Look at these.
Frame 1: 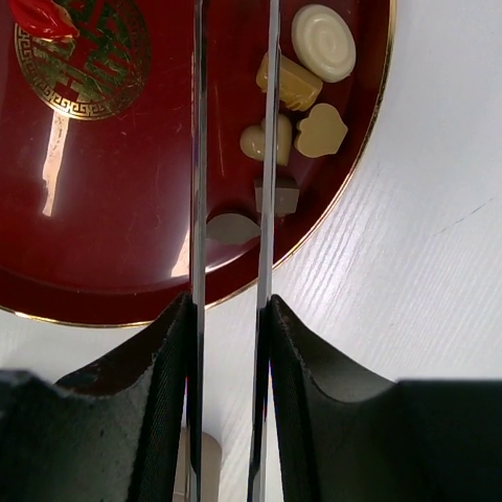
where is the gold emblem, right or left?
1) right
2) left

2

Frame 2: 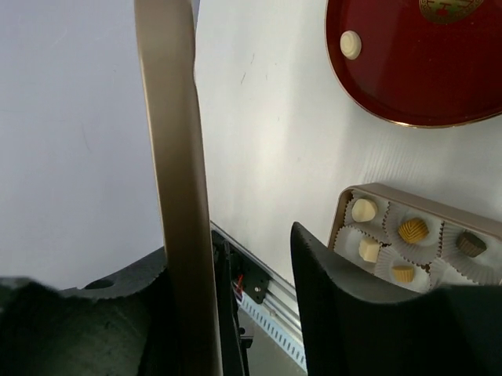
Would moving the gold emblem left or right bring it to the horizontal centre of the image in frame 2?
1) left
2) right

1

